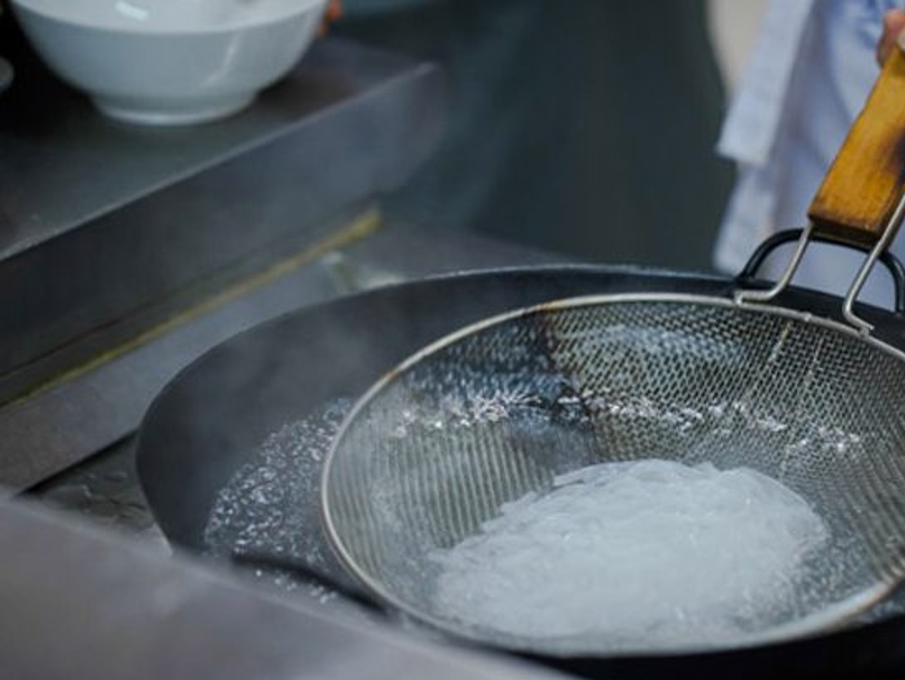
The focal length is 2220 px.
**Next: overall length of the white noodle.
[a] 15.6 cm
[b] 31.9 cm
[c] 7.6 cm**
[a]

**Length of the straight line joining the strainer metal rim @ (748,641) and the white noodle @ (635,556)?
[a] 5.4 cm
[b] 2.6 cm
[c] 11.2 cm**
[c]

**From where this photo was taken, how far away is the mesh strainer?
[a] 57.6 cm
[b] 101.9 cm
[c] 180.4 cm**
[b]

**closer one? the strainer metal rim @ (748,641) / the strainer metal handle bracket @ (851,244)
[a] the strainer metal rim
[b] the strainer metal handle bracket**
[a]

